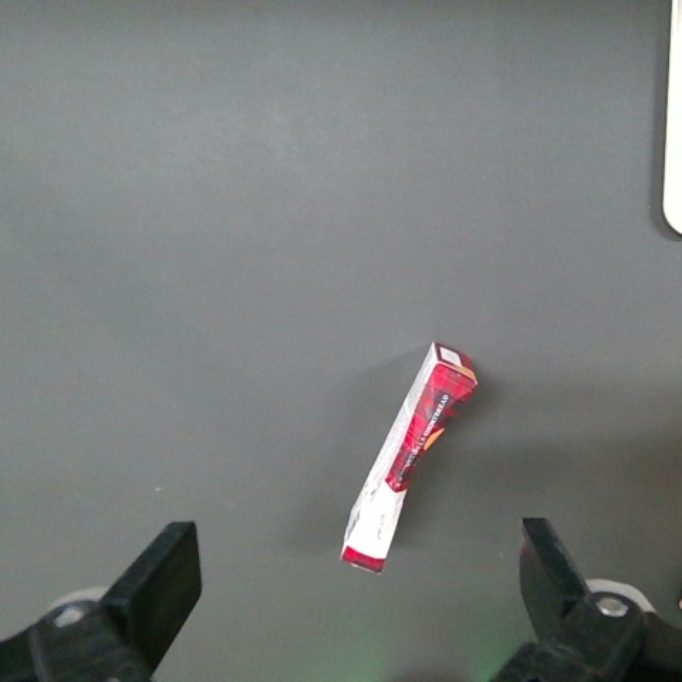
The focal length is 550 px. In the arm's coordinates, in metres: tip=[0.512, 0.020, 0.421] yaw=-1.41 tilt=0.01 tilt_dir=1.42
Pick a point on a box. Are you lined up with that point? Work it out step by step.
Box: pixel (411, 455)
Spot straight below the gripper: (385, 333)
Offset right in the picture ≈ 0.024 m
Offset up in the picture ≈ -0.092 m
Picture right, in the arm's axes = (cos(yaw), sin(yaw)) = (cos(-1.41), sin(-1.41)) = (0.160, -0.987)
Picture up, in the arm's axes = (-sin(yaw), cos(yaw)) = (0.987, 0.160)
Move = offset right * picture right + offset up * picture up = 0.024 * (0.160, -0.987) + (-0.092) * (0.987, 0.160) = (-0.087, -0.038) m
New position = tip + move = (0.512, 0.020) + (-0.087, -0.038) = (0.425, -0.018) m
Distance to move = sqrt((-0.087)^2 + (-0.038)^2) = 0.095 m
Lined up (within 0.02 m)? 0.095 >= 0.02, so no
